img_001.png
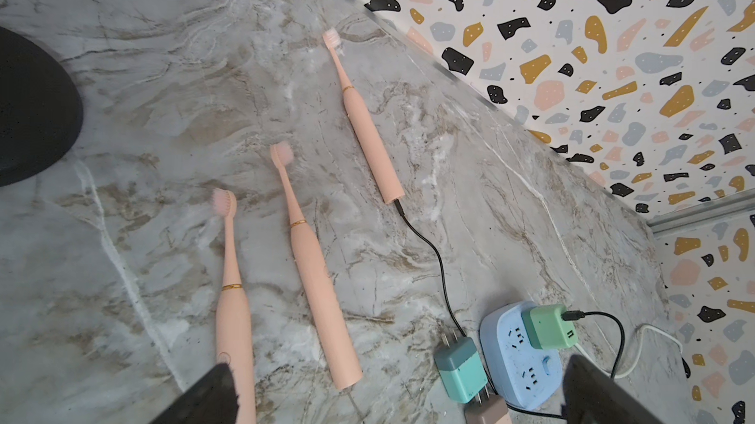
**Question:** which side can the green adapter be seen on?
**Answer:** right

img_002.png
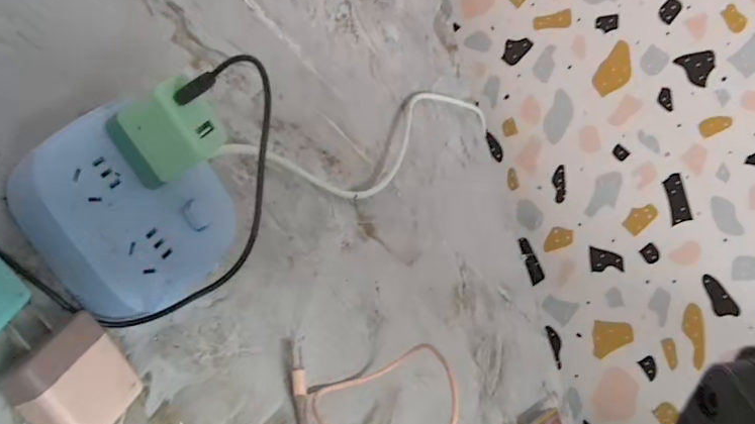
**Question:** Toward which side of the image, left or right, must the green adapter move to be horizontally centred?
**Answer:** right

